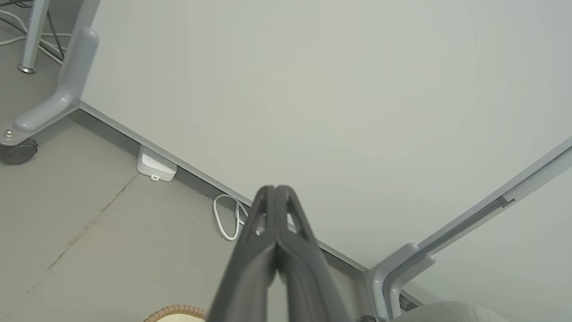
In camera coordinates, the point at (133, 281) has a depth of 21.8 inches.
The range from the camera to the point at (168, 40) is 24.2 inches.
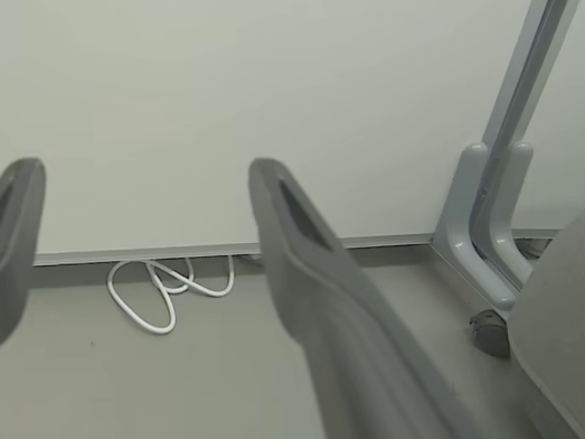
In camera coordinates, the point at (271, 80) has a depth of 27.3 inches.
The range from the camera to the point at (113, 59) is 23.8 inches.
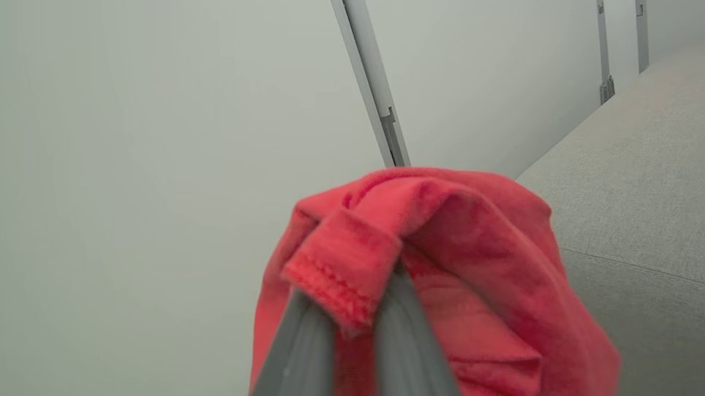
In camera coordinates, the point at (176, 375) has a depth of 22.4 inches.
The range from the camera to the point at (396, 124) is 30.5 inches.
